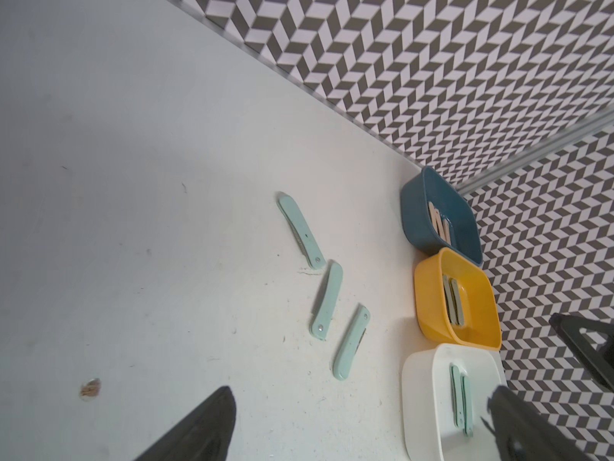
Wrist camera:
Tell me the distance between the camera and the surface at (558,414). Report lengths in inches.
Approx. 20.8 inches
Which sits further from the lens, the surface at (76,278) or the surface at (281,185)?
The surface at (281,185)
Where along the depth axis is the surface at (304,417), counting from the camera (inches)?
Approx. 10.6 inches
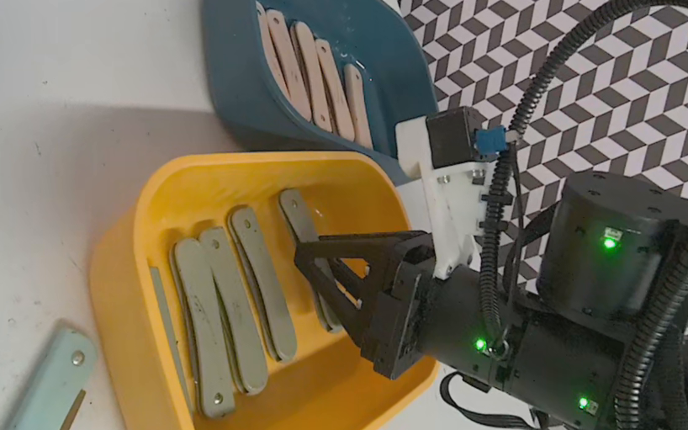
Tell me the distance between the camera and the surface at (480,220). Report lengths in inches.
Approx. 13.2 inches
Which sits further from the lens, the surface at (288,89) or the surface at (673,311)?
The surface at (288,89)
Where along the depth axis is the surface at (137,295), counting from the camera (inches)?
Approx. 10.3 inches
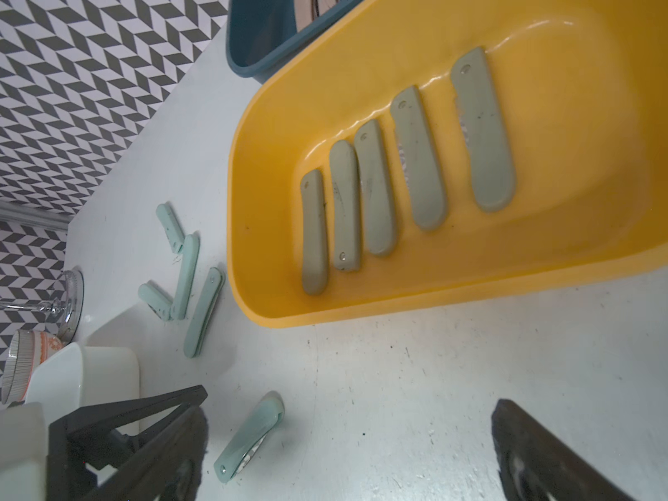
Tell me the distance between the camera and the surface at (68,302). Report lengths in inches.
Approx. 19.6 inches
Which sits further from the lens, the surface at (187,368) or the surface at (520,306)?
The surface at (187,368)
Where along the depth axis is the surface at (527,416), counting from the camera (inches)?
Approx. 3.3 inches
